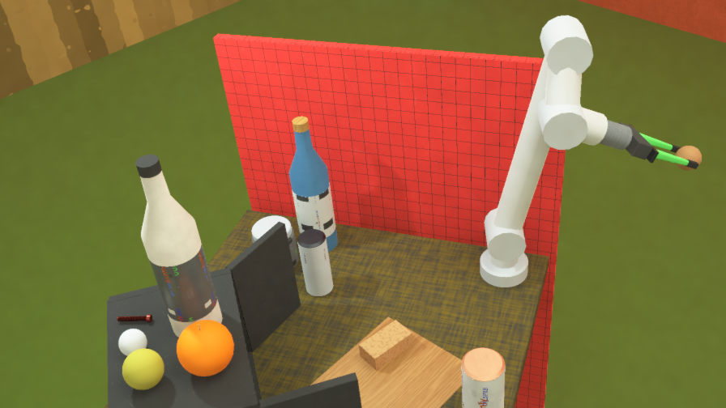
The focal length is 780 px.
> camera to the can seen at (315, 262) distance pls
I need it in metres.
~1.45 meters
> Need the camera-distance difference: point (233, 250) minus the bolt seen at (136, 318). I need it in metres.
~0.44 meters
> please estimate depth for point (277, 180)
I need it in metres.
~1.72 meters
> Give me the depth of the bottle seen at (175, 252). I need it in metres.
~1.06 meters
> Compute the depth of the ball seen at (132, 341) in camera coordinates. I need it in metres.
~1.13 meters
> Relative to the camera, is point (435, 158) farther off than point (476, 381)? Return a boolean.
True
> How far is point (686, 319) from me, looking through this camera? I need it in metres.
~2.23 meters
